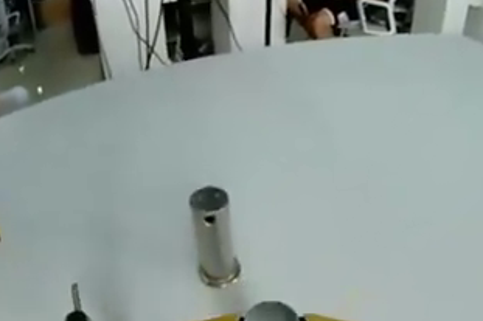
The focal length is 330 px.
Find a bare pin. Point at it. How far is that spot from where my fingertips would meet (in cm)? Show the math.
Where the fingertips would meet: at (265, 319), depth ≈ 12.5 cm
Bare pin: at (215, 234), depth ≈ 16.3 cm
Ahead = object depth - fingertip depth = 16.3 - 12.5 = 3.8 cm
Right of the fingertips ≈ -2.4 cm
Down from the fingertips ≈ -2.9 cm
Total distance = √(ahead² + right² + down²) = √(3.8² + (-2.4)² + (-2.9)²) = 5.3 cm
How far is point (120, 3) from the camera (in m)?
1.57
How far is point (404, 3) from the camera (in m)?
2.87
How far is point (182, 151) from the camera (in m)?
0.30
